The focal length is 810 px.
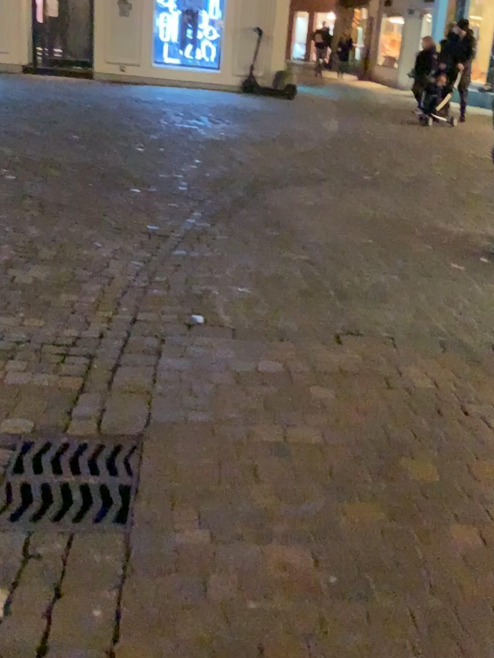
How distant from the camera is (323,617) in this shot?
6.32 ft

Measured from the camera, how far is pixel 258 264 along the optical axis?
15.2 feet

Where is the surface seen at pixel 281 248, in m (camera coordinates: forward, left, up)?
(4.96, -0.21, 0.49)

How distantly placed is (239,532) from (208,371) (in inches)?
42.2

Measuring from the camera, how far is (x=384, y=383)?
3224 millimetres

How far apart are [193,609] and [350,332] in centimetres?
199

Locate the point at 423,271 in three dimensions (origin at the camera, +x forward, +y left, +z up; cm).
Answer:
(478, -105, 34)

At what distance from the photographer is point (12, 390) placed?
9.77 feet

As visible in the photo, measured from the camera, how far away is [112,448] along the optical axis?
267cm

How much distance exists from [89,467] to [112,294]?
158 centimetres

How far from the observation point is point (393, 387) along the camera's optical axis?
10.5 ft

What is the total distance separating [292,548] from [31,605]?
2.21ft

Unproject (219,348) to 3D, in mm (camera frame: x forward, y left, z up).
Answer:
(3455, 114, -82)

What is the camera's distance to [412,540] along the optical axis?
7.30 feet

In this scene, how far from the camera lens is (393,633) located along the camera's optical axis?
1.88m

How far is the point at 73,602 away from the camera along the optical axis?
1.96 metres
